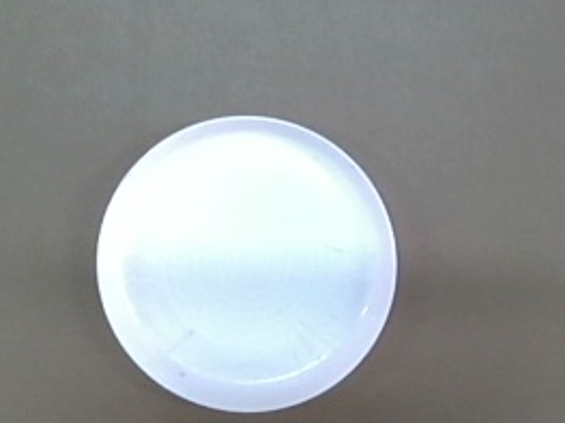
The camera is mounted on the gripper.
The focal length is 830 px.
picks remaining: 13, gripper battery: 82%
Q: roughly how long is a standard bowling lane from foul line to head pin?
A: 60 feet, about 18 m
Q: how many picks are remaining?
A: 13 picks
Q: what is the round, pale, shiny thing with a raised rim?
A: It's a plate, seen from above.
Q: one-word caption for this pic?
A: Plate
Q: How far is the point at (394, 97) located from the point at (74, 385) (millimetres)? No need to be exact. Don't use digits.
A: two hundred seventy-five millimetres
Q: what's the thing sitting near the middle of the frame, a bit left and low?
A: a white plate
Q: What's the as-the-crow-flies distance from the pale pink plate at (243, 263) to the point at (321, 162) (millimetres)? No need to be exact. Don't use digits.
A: seventy-nine millimetres
